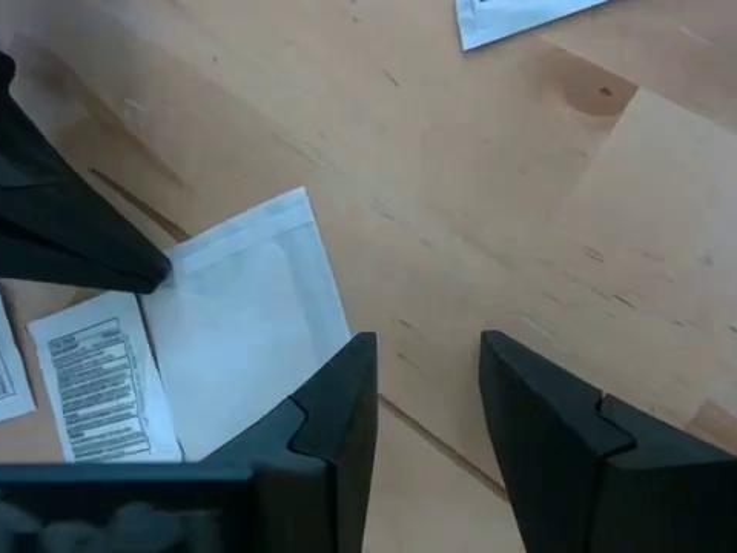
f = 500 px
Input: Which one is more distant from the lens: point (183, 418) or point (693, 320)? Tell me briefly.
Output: Point (183, 418) is further away.
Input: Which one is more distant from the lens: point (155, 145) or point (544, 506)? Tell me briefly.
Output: Point (155, 145) is further away.
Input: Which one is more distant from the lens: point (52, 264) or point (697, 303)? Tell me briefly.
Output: Point (52, 264) is further away.
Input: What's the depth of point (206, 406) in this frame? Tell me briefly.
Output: It's about 132 mm away.
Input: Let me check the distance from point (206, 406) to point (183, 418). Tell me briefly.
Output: About 9 mm, straight-line.
